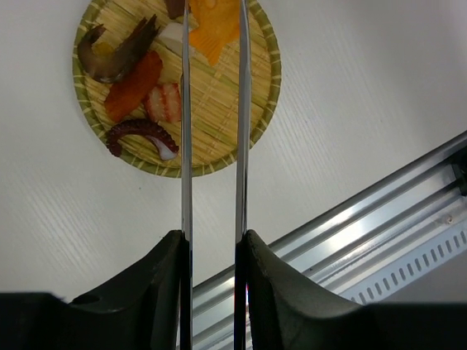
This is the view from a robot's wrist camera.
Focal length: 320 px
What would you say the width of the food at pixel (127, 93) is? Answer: ~0.022 m
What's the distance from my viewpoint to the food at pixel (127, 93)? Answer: ~0.264 m
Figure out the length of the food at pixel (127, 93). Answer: ~0.063 m
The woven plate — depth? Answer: ~0.294 m
